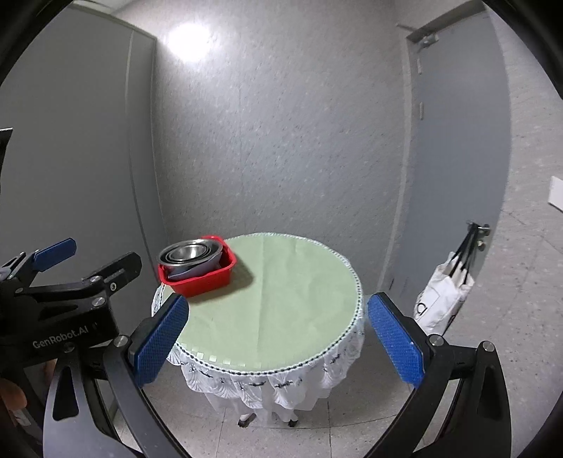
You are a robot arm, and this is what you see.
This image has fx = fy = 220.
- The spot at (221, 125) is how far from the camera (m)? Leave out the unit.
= 1.31
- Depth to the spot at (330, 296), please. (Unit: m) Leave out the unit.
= 0.52
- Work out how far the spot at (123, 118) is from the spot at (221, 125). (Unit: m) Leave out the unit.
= 0.69
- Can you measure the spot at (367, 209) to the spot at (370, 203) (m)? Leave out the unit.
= 0.05
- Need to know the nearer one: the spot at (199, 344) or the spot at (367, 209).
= spot at (199, 344)
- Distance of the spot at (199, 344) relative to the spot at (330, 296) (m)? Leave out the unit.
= 0.33
